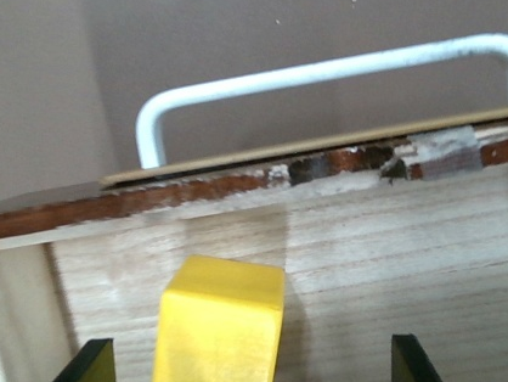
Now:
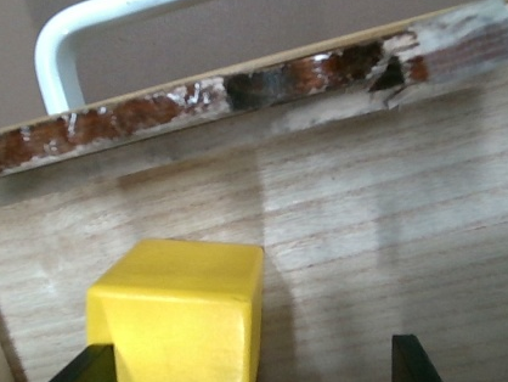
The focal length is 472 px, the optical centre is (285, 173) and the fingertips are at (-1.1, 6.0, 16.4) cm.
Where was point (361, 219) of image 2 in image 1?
[362, 258]
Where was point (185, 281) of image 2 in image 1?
[233, 291]
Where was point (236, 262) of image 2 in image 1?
[268, 280]
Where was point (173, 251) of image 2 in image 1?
[219, 269]
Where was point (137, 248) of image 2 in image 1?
[189, 266]
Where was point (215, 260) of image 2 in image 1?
[253, 278]
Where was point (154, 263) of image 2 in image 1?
[207, 276]
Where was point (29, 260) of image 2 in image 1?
[98, 271]
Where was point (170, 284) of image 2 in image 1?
[222, 293]
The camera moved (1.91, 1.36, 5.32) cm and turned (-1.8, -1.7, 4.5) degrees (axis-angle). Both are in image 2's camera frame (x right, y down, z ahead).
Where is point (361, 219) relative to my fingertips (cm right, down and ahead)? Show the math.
Match in image 1: (362, 258)
Lens distortion: small
With the camera's turn undone = (362, 258) rotated by (1.8, 1.7, -4.5) degrees = (382, 236)
Disparity in x = 382 - 361 = 21 px
Pixels from centre = 382 - 285 = 97 px
Depth = (focal length · move right - pixels from centre · move ahead) / disparity = (472 · 1.91 - 97 · 5.32) / 21 = (901.52 - 516.04) / 21 = 385.48 / 21 = 18.4 cm
Right of the camera = (x - centre x) · depth / focal length = (361 - 285) · 18.4 / 472 = 3.0 cm
Down from the camera = (y - centre y) · depth / focal length = (219 - 173) · 18.4 / 472 = 1.8 cm
From the fingertips = (right, down, depth) - fingertips = (3.0, 1.8, 18.4) - (-1.1, 6.0, 16.4) = (4.1, -4.2, 2.0) cm
Between the fingers? no
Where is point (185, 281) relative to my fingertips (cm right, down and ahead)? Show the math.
Match in image 1: (233, 291)
Lens distortion: small
With the camera's turn undone = (233, 291) rotated by (1.8, 1.7, -4.5) degrees = (256, 278)
Disparity in x = 256 - 185 = 71 px
Pixels from centre = 256 - 285 = -29 px
Depth = (focal length · move right - pixels from centre · move ahead) / disparity = (472 · 1.91 - (-29) · 5.32) / 71 = (901.52 - (-154.28)) / 71 = 1055.8 / 71 = 14.9 cm
Right of the camera = (x - centre x) · depth / focal length = (185 - 285) · 14.9 / 472 = -3.2 cm
Down from the camera = (y - centre y) · depth / focal length = (281 - 173) · 14.9 / 472 = 3.4 cm
From the fingertips = (right, down, depth) - fingertips = (-3.2, 3.4, 14.9) - (-1.1, 6.0, 16.4) = (-2.1, -2.6, -1.5) cm
Between the fingers? no
